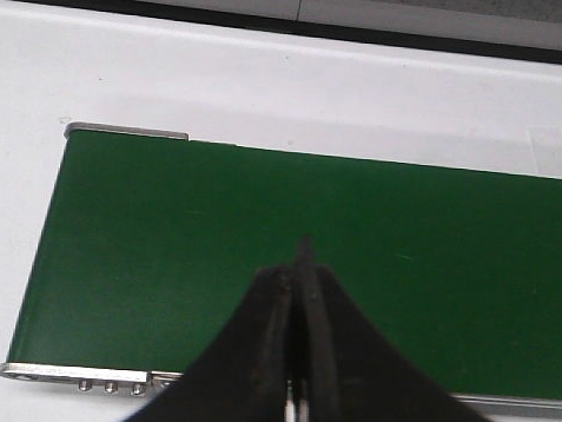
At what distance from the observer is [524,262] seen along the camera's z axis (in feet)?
1.236

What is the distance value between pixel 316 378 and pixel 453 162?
1.422 feet

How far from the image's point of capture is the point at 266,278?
0.110 meters

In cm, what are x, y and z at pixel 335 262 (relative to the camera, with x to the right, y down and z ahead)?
(3.4, 3.2, 36.3)

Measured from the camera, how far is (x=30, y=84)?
1.539 feet

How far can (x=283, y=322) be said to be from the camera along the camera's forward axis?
0.310ft

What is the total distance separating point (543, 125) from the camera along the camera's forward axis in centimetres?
51.3

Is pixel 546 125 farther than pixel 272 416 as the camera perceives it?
Yes

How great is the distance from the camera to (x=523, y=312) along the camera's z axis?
362 millimetres

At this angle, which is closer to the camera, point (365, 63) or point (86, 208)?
point (86, 208)

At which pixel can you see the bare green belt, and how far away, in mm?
(358, 258), 366 mm

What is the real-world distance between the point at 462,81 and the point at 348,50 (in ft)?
0.357

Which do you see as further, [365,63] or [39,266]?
[365,63]

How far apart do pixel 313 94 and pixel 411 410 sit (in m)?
0.450

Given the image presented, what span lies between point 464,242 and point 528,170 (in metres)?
0.155

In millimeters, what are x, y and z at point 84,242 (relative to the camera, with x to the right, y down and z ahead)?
(-118, 18, 352)

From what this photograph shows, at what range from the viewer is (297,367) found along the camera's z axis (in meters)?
0.107

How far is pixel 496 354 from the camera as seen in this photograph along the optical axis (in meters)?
0.349
